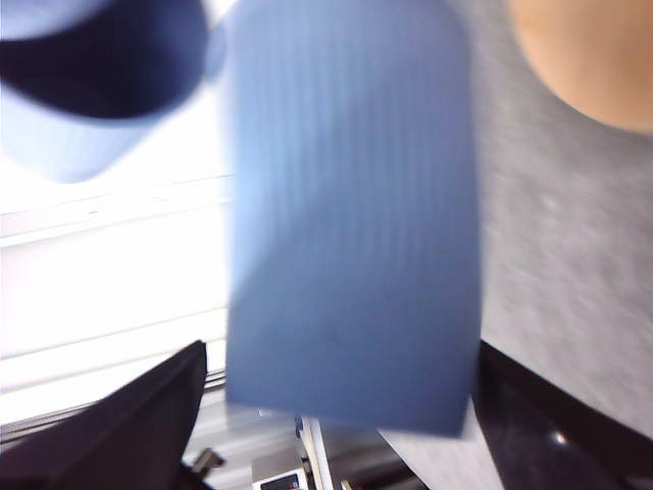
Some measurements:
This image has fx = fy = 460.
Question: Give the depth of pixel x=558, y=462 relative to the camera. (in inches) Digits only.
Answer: 3.2

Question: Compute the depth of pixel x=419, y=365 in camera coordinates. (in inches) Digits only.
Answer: 3.5

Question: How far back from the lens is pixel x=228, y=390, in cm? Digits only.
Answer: 8.6

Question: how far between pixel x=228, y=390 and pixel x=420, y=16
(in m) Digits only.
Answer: 0.075

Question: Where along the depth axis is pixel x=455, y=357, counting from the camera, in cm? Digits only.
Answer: 8.9

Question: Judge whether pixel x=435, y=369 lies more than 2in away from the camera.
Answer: Yes.

